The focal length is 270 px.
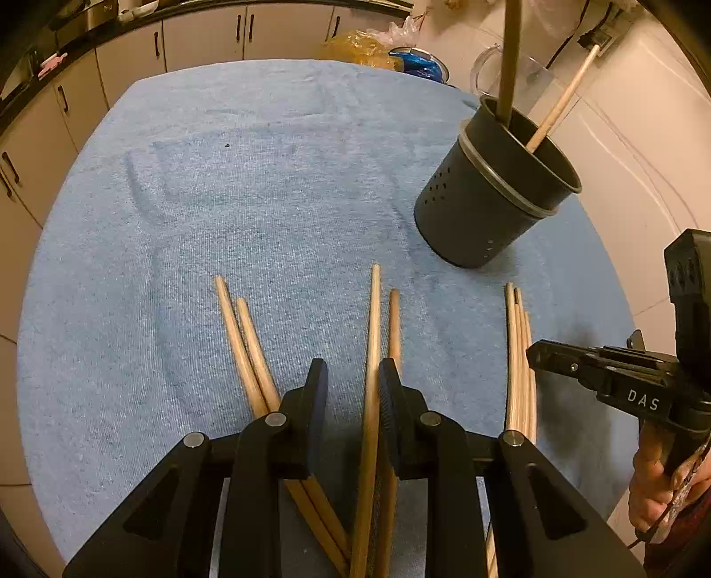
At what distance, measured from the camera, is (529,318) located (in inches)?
7.51

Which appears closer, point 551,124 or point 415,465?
point 415,465

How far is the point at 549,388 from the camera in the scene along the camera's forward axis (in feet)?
0.552

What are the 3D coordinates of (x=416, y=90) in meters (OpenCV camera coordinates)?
(0.096, -0.315, 0.324)

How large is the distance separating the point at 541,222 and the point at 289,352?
0.304 metres

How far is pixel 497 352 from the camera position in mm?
169

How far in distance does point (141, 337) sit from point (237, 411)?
6.9cm

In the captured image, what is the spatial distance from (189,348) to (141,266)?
0.065m

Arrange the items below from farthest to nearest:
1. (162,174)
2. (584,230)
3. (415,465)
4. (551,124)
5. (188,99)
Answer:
(584,230) > (188,99) > (162,174) > (551,124) > (415,465)

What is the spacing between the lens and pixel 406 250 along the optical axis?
0.183 m

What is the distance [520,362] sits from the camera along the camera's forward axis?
16.5 cm

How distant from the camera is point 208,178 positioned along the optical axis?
6.66 inches

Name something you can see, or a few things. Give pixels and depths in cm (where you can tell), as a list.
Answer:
- clear jug (484, 70)
- dark perforated holder (480, 213): 14.4 cm
- blue towel (222, 200): 16.4 cm

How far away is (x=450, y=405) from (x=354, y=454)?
0.209 feet

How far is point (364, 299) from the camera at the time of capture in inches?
6.31

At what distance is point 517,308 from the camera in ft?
0.608

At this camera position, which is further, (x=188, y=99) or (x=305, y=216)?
(x=188, y=99)

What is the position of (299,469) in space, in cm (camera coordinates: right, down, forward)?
(-1.4, 4.6, 6.1)
